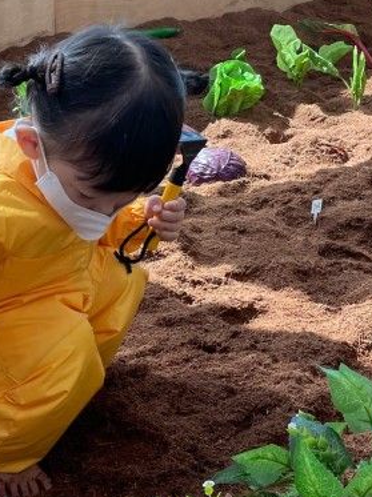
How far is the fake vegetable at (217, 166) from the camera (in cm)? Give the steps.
Edge pixels: (187, 174), (247, 168)
True span ≈ 22.1 cm
Apparent span = sqrt((247 - 187)^2 + (174 - 168)^2) = 60 px
Focal length ≈ 900 px
Distance = focal length * true span / apparent span = 900 * 22.1 / 60 = 331.5 cm
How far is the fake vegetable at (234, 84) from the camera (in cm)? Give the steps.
Edge pixels: (203, 107), (259, 73)
True span ≈ 27.8 cm
Apparent span = sqrt((259 - 203)^2 + (107 - 73)^2) = 66 px
Distance = focal length * true span / apparent span = 900 * 27.8 / 66 = 379.1 cm
